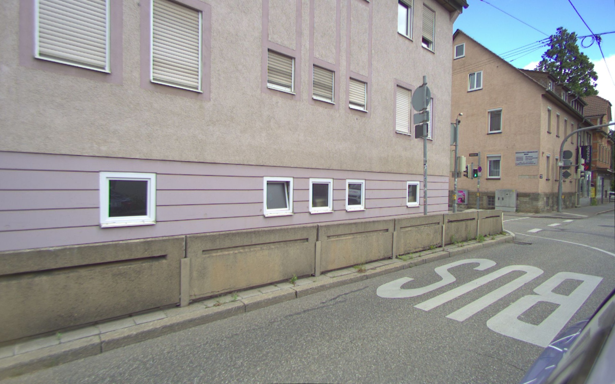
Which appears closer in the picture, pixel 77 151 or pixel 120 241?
pixel 77 151

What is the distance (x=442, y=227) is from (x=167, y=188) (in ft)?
20.3

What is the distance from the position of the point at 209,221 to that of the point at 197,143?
4.44 ft

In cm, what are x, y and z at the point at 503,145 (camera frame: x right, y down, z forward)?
(1326, -275, 2108)

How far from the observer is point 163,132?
5209 millimetres

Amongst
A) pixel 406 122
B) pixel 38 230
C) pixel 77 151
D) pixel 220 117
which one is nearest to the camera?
pixel 38 230

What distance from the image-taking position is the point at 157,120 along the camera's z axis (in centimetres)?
514

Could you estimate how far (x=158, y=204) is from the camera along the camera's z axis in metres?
5.19

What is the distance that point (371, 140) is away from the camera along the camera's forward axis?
867 cm

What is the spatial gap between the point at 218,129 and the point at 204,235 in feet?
6.14

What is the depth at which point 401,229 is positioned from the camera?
21.6ft

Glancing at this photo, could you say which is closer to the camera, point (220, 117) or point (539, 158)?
point (220, 117)

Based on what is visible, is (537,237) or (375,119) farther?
(537,237)

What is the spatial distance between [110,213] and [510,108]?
23.5 m

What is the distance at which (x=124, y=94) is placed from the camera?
482cm

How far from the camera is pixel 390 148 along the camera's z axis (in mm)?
9272

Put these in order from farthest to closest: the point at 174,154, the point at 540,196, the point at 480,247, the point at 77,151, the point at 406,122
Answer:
1. the point at 540,196
2. the point at 406,122
3. the point at 480,247
4. the point at 174,154
5. the point at 77,151

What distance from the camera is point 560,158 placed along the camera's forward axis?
74.1ft

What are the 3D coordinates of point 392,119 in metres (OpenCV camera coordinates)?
(2.62, -1.95, 9.32)

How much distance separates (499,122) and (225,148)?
862 inches

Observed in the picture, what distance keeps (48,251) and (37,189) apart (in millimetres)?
802

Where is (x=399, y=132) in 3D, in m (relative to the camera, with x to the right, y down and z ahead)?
(2.89, -1.63, 9.54)

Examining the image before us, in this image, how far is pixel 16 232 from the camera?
160 inches
